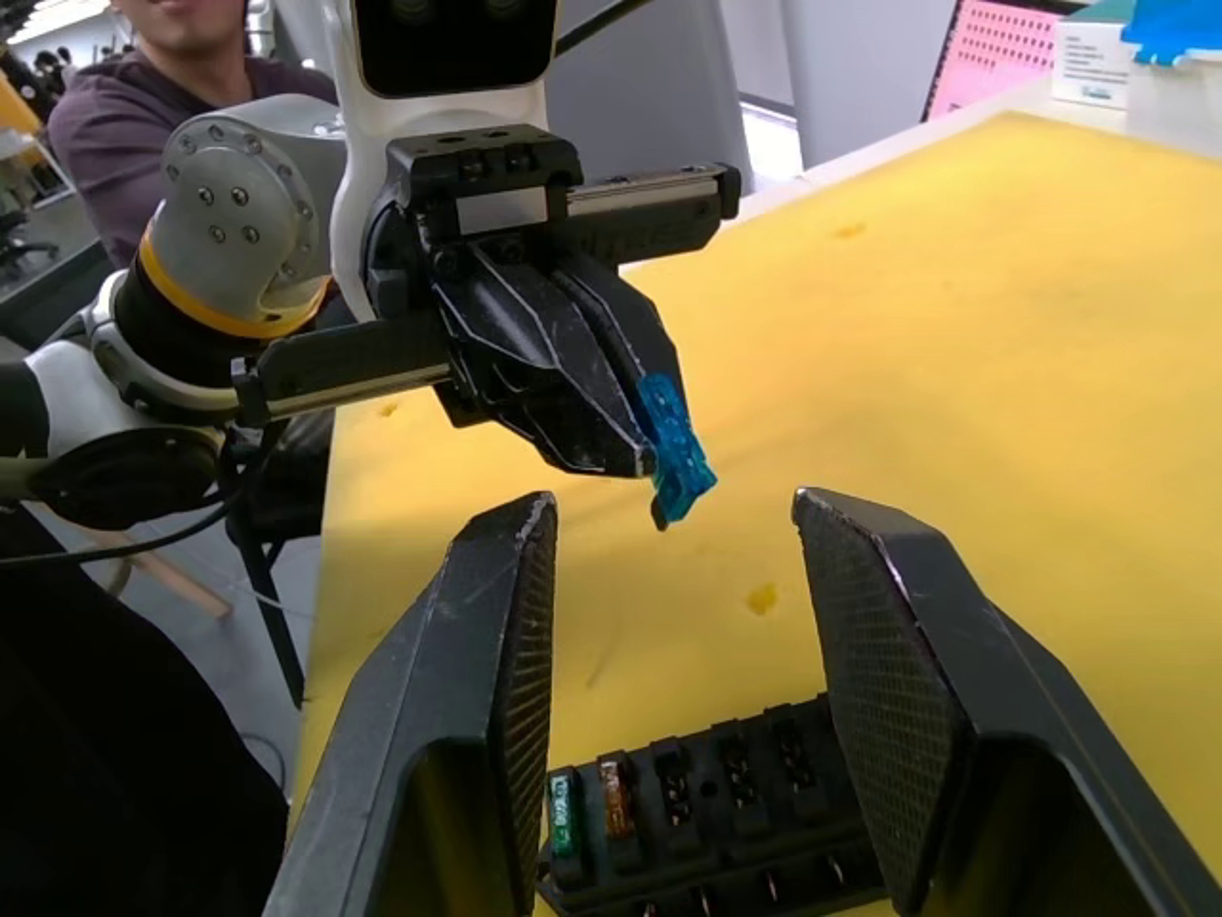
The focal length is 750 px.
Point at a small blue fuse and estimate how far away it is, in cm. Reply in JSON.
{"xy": [671, 459], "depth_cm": 9.2}
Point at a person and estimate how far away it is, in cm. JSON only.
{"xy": [134, 75], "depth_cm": 88.5}
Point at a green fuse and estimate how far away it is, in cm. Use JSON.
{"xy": [562, 812], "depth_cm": 18.6}
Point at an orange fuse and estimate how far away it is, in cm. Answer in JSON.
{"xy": [617, 793], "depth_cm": 18.9}
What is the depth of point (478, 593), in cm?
7.2
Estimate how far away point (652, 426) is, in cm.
9.5
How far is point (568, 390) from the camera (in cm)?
10.8
